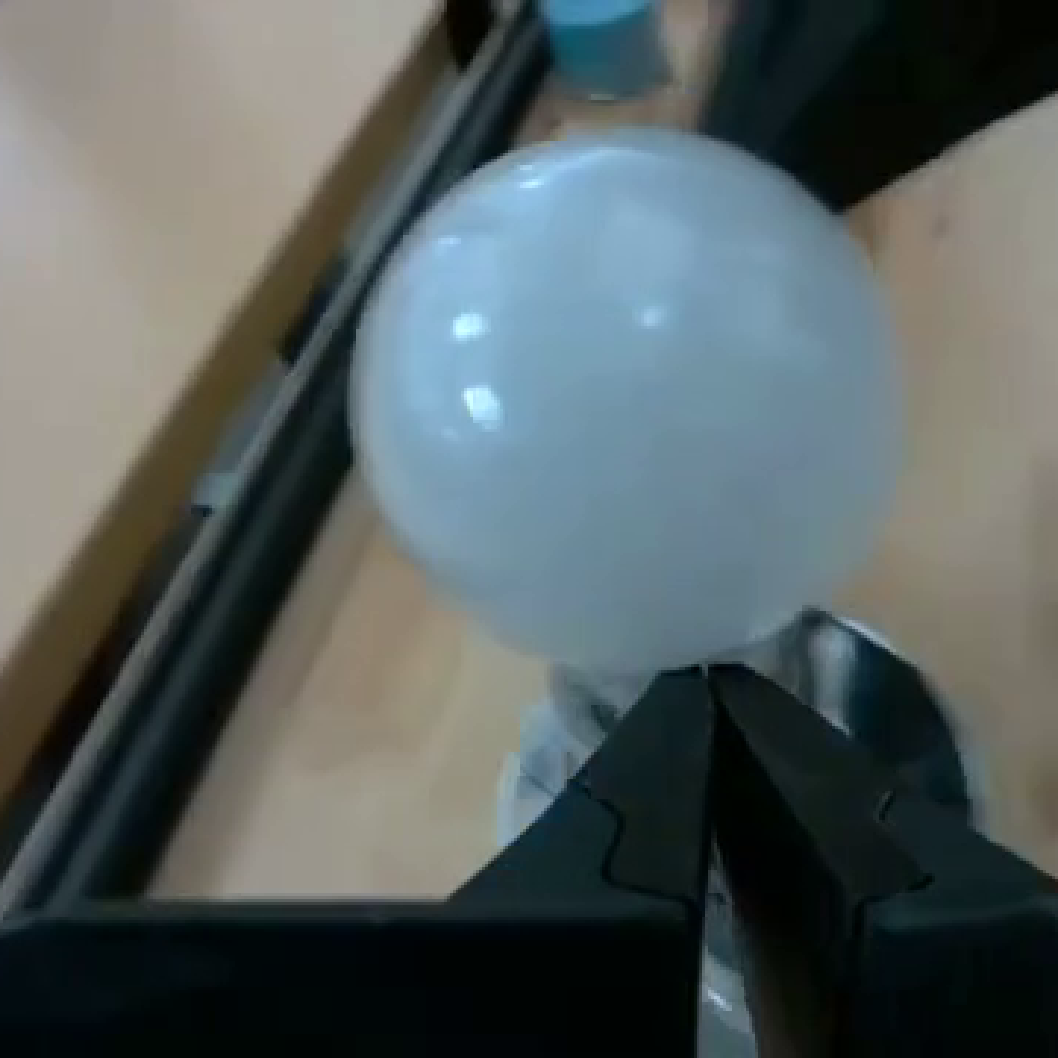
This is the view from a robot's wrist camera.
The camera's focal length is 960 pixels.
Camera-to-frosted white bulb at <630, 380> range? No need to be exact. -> around 4 inches
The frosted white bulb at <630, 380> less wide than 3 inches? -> yep
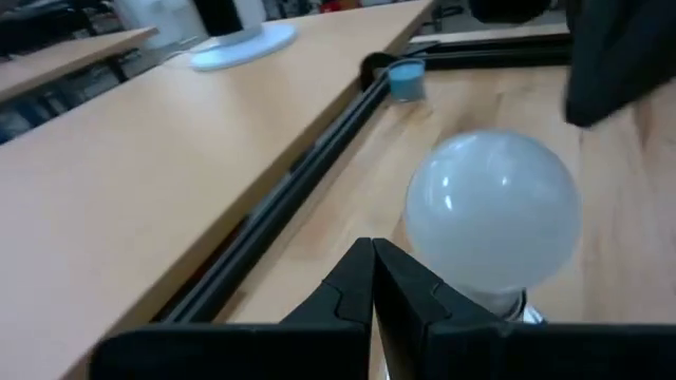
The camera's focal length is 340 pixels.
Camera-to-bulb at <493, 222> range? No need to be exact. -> around 4 inches
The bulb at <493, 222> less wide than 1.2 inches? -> nope
